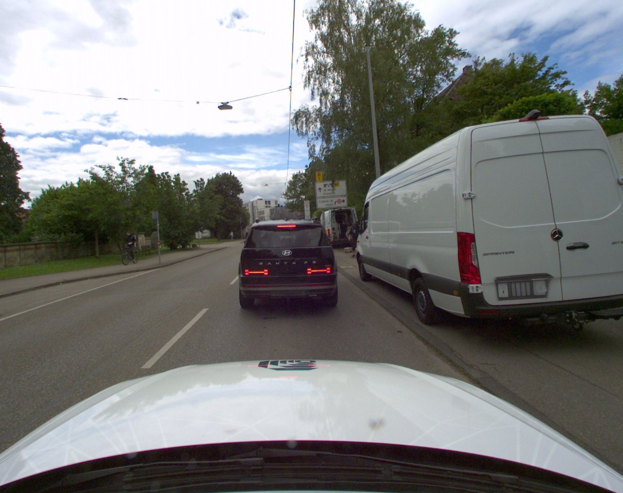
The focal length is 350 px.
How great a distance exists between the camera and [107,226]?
70.7 ft

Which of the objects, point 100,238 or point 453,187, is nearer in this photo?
point 453,187

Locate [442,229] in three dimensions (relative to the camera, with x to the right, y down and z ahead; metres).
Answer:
(1.63, -0.22, 4.59)

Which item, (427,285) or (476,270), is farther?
(427,285)

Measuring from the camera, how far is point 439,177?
468cm

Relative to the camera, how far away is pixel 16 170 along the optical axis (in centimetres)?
4373

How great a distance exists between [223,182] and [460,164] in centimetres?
5685

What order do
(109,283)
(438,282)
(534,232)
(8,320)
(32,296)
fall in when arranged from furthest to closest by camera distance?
(109,283)
(32,296)
(8,320)
(438,282)
(534,232)

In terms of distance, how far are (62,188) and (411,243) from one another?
31580 millimetres

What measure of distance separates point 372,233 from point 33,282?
13006 millimetres

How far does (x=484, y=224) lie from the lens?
413 centimetres

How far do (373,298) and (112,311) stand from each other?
17.9ft

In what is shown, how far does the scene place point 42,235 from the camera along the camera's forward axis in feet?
83.2

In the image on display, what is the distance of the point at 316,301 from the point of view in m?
6.88

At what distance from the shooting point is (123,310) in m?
7.05

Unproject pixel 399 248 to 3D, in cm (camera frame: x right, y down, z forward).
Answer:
(149, 3, 626)

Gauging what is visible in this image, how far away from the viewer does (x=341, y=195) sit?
2296cm

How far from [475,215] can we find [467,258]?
19.0 inches

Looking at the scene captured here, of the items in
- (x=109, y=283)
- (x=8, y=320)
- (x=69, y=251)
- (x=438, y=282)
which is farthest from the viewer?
(x=69, y=251)

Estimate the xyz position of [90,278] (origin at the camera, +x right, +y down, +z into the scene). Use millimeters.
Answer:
(-9262, 1322, 14109)

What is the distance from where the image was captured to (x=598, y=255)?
13.7ft

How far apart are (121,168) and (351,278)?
17.8 m

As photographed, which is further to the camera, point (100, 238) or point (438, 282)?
point (100, 238)
